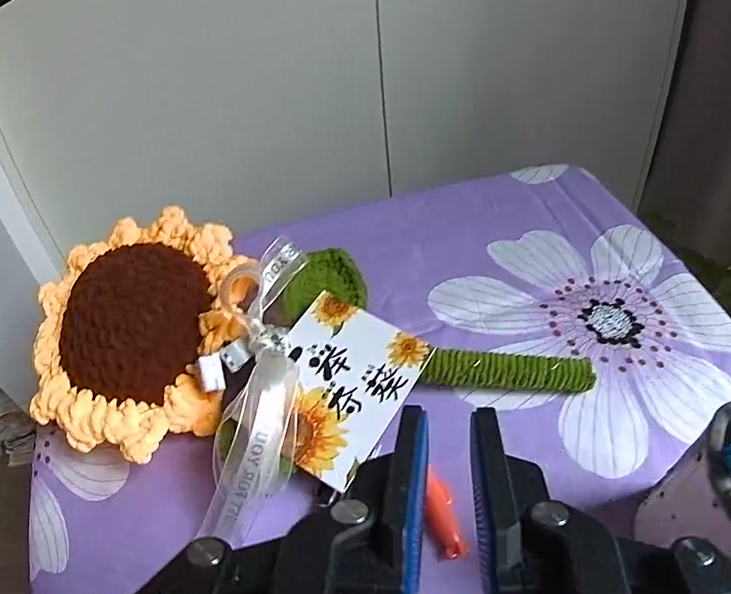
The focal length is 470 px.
The camera depth at the point at 357,338 is 12.1 inches.
Out of the point at 252,54 and the point at 351,330, closest to the camera is the point at 351,330.
The distance between the lens and the point at 288,460 is 10.2 inches.
From the lens, the point at 209,323 is about 12.0 inches away.
The front-to-back separation from the point at 199,455 back to the point at 630,289 is 2.0 inches.
